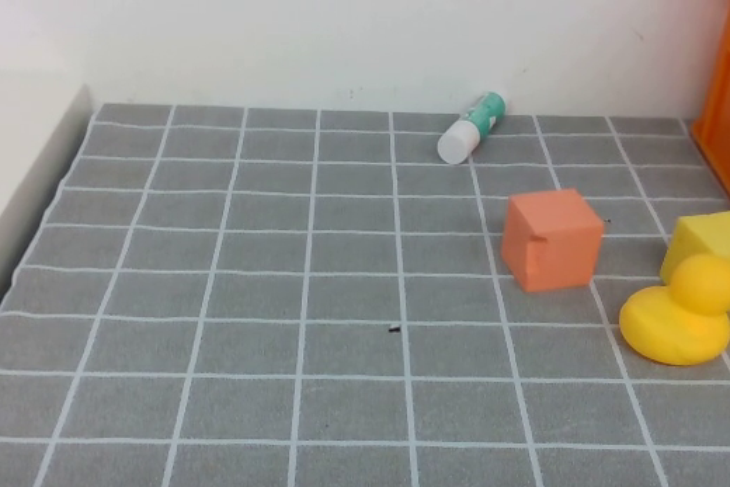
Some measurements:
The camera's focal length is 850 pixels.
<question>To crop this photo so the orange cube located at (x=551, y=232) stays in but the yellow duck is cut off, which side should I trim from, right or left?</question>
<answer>right</answer>
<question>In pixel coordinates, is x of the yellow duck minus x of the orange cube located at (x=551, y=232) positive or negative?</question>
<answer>positive</answer>
